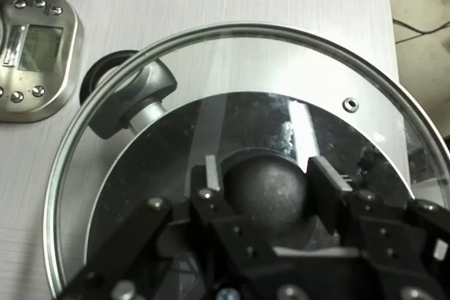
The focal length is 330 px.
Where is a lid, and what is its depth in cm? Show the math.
Location: (235, 88)
Endpoints: (50, 175), (418, 106)
Size in the image = √((418 - 50)² + (175 - 106)²) = 374 px
Real size ≈ 24.5 cm
Depth = focal length × real size / size in the image = 330 × 24.5 / 374 = 21.6 cm
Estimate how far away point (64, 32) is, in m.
0.399
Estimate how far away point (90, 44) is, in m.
0.420
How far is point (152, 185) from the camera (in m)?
0.214
